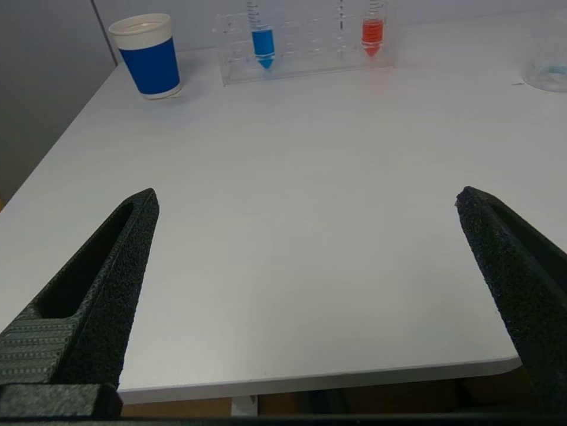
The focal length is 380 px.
- Checking: how far is the spot at [316, 390] from my camera right now? In centimetres, please. Tell me briefly.
- About 23.7 centimeters.
- What depth does the camera see the spot at [492, 151] at? In centimetres, please. Answer in a sentence.
- The depth is 35.4 centimeters.
- Distance from camera to the spot at [32, 152] minus distance to the spot at [154, 255]: what is it? In centimetres, please. Tell me briefly.
- About 56.7 centimeters.
- How much farther off is the spot at [305, 183] than the spot at [460, 239]? In centimetres, please. Answer in a sentence.
- It's 7.2 centimeters deeper.
- Q: distance between the spot at [154, 255] and the spot at [316, 390]? In centimetres, please. Tell me briefly.
- 15.9 centimeters
- Find the depth of the spot at [227, 196]. In centimetres, please. Tell me briefly.
- 34.9 centimeters or so.
